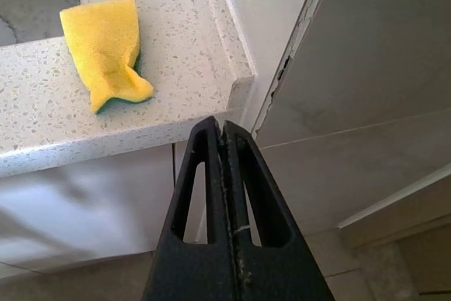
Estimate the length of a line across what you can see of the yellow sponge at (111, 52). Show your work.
Actual size ≈ 4.9 cm
Edges: (74, 62), (139, 46)
Apparent size = √((139 − 74)² + (62 − 46)²) = 67 px
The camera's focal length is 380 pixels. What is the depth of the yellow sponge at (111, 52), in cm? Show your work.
Distance from the camera = focal length × actual size / apparent size = 380 × 4.9 / 67 = 27.8 cm
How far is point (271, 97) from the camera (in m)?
0.258
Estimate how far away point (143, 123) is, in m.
0.263
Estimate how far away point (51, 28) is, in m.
0.587
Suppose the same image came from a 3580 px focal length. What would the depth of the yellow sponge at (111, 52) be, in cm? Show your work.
Distance from the camera = focal length × actual size / apparent size = 3580 × 4.9 / 67 = 261.8 cm
